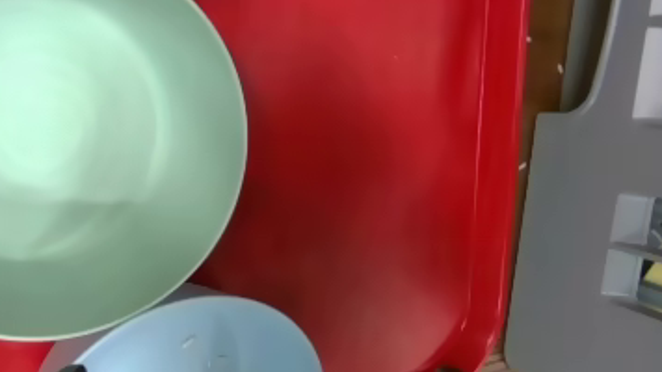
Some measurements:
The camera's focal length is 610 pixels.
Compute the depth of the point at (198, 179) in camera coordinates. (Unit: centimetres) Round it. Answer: 21 cm.
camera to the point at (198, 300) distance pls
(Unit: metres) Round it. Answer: Somewhere near 0.21 m.
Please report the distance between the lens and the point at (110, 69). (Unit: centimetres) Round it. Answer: Around 21 cm.
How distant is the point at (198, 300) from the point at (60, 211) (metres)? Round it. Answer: About 0.06 m, straight-line.
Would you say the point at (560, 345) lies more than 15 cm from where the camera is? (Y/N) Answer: Y
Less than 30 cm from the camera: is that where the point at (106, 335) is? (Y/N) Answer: Y
